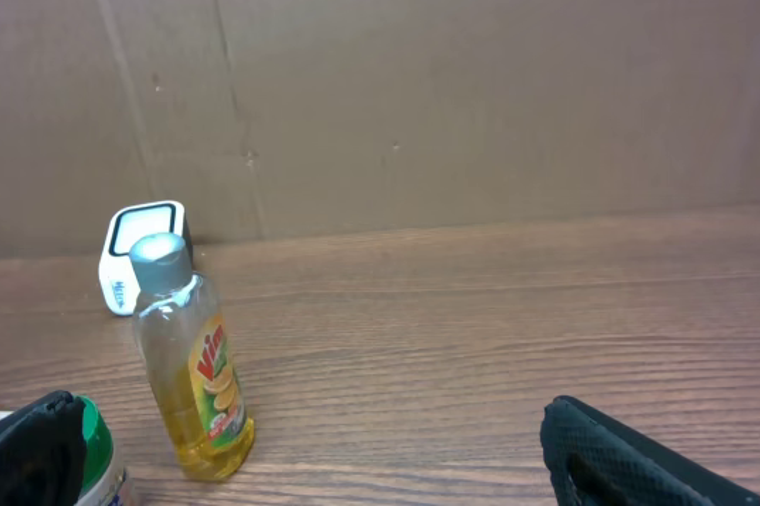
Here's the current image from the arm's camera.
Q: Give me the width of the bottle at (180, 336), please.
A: ~4.8 centimeters
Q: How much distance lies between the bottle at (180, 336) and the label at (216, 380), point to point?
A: ~3.8 centimeters
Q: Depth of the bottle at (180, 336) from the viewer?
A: ~26.1 centimeters
